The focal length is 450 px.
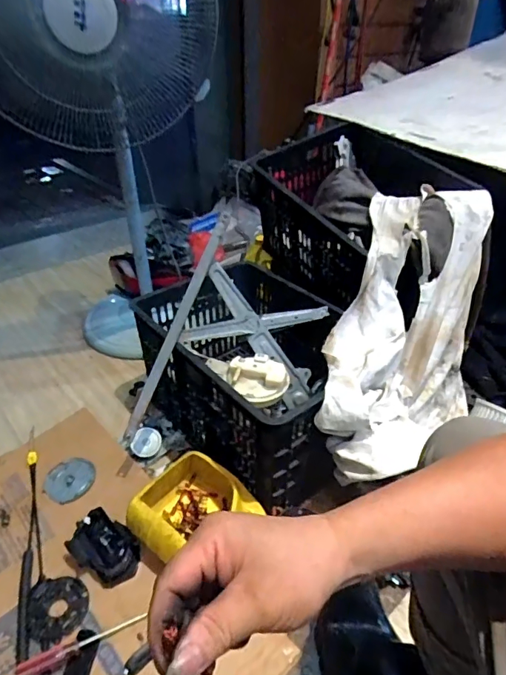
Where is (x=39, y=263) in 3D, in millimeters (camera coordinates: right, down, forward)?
(-933, -327, 1992)

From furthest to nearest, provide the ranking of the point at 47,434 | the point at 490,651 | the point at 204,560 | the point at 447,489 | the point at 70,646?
1. the point at 47,434
2. the point at 70,646
3. the point at 490,651
4. the point at 447,489
5. the point at 204,560

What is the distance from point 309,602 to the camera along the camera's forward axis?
0.855 ft

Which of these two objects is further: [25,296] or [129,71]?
[25,296]

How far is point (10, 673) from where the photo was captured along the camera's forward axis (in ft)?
2.22

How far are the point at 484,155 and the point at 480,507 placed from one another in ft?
3.32

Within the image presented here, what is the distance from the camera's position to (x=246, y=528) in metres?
0.27

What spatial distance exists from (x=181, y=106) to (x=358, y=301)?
603mm

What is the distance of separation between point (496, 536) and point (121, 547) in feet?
2.09

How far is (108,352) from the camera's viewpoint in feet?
4.35

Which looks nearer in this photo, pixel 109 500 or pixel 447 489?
pixel 447 489

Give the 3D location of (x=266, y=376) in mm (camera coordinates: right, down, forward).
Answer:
(25, 70, 818)

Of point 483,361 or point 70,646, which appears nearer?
point 70,646

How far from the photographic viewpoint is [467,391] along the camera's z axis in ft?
3.72

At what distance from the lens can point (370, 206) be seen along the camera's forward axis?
1.01 m

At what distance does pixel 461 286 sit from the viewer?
949mm

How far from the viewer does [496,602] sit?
35.2 centimetres

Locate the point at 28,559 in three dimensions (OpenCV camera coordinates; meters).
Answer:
(-0.389, 0.386, 0.793)

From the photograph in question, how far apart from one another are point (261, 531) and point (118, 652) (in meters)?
0.59

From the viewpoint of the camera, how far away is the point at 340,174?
3.541ft

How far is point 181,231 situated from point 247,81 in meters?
0.59

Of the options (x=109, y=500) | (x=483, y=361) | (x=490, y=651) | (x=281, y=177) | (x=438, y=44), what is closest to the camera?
(x=490, y=651)

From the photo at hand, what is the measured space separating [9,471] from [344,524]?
907 mm
